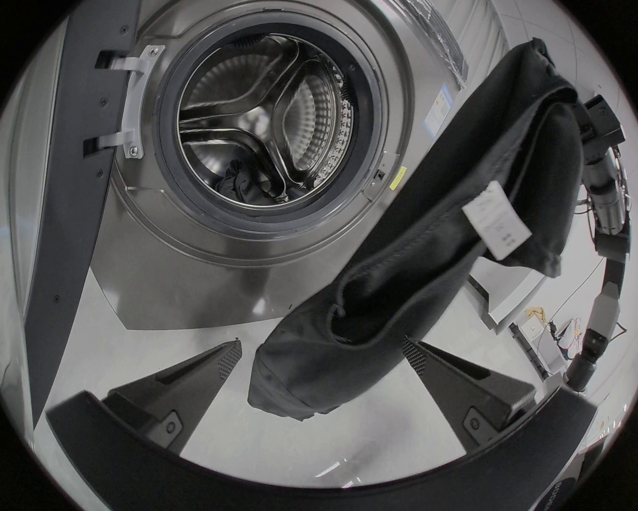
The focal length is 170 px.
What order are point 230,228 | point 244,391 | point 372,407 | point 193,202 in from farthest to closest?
point 372,407, point 244,391, point 230,228, point 193,202

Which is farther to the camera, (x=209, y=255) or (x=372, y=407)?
(x=372, y=407)

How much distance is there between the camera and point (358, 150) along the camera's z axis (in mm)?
276

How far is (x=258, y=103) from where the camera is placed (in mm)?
328

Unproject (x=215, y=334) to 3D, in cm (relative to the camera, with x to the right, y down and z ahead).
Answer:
(-26.6, 20.4, 37.9)

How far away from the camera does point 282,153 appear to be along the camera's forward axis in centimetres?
46.0

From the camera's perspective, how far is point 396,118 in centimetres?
23.5

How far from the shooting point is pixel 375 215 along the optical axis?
370 millimetres

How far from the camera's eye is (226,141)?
1.208ft

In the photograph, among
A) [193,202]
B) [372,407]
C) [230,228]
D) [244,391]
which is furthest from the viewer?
[372,407]

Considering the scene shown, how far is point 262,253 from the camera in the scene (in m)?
0.309

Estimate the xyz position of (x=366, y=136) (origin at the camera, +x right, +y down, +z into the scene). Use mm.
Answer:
(79, -200, 250)

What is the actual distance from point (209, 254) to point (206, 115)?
356 mm

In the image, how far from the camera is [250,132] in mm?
372

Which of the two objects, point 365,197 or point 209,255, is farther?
point 365,197

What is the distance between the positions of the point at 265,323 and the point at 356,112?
552 millimetres

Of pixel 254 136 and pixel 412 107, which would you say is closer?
pixel 412 107

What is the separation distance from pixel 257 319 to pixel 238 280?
18.4 centimetres

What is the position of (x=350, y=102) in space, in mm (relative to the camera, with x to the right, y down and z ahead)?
(54, -267, 238)

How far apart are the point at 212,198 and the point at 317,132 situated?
40.5 cm

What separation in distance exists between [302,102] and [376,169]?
0.321 meters

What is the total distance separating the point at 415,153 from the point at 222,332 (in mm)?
618

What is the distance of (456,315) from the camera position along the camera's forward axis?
101.2 centimetres
